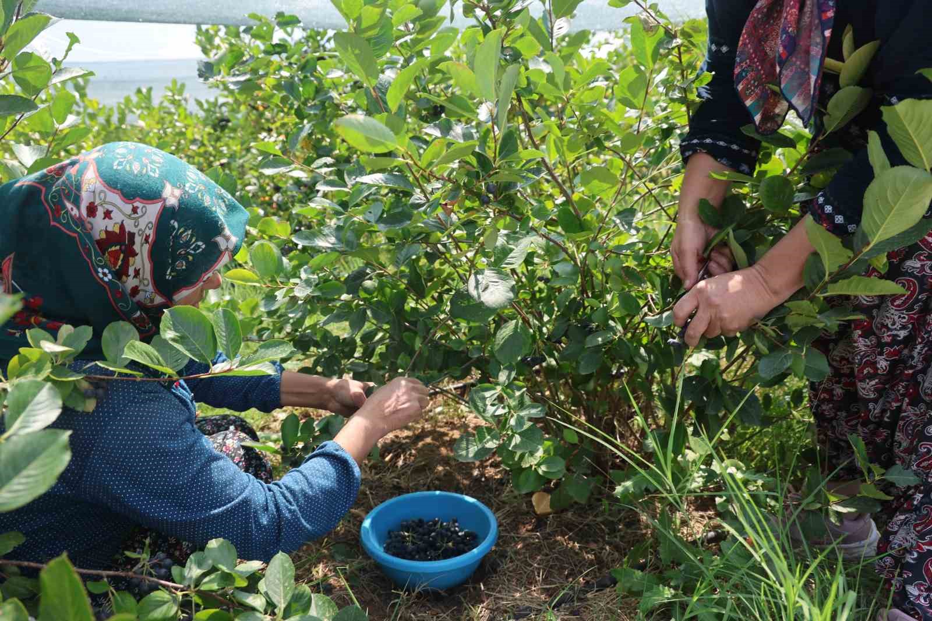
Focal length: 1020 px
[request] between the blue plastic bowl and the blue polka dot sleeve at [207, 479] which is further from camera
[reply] The blue plastic bowl is the farther one.
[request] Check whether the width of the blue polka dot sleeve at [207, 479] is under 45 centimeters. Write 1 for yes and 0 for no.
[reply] 1
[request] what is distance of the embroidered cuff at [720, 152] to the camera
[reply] 132 centimeters from the camera.
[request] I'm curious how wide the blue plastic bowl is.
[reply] The blue plastic bowl: about 20 centimeters.
